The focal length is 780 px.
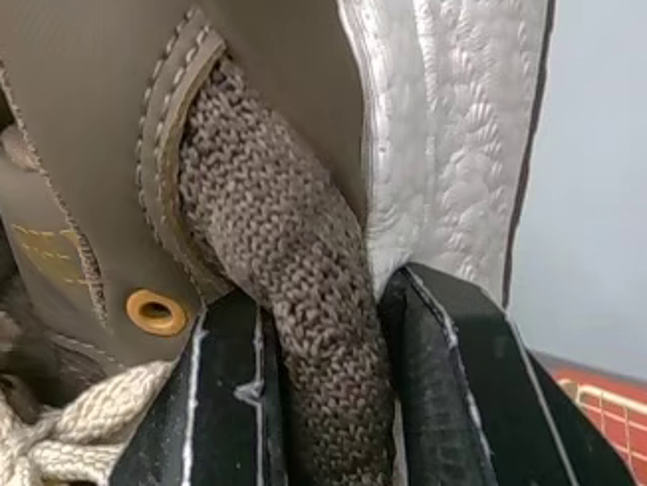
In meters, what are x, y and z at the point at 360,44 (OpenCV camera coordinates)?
(0.004, -0.022, 0.088)

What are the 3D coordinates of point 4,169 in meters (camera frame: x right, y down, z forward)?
(-0.051, -0.011, 0.120)

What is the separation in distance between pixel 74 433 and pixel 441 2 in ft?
0.241

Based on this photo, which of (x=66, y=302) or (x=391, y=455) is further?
(x=66, y=302)

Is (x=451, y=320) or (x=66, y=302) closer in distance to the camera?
(x=451, y=320)

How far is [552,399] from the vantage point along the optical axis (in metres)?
0.071

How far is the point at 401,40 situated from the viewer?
92 millimetres

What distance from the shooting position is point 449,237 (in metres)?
0.104

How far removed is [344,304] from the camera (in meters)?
0.080

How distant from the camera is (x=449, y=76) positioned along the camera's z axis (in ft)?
0.323

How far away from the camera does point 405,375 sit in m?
0.086

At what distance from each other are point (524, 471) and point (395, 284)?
3.1cm

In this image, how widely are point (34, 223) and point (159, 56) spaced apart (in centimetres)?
5.2

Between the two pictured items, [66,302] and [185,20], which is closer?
[185,20]

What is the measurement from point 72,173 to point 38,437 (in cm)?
4.1

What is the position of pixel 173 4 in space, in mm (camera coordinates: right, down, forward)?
(-15, -23, 74)

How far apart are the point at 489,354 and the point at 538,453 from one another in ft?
0.033

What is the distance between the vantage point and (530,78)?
109mm

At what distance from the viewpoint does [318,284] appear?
3.10 inches

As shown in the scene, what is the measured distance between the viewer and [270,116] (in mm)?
78

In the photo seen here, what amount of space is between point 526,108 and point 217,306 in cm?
5.5
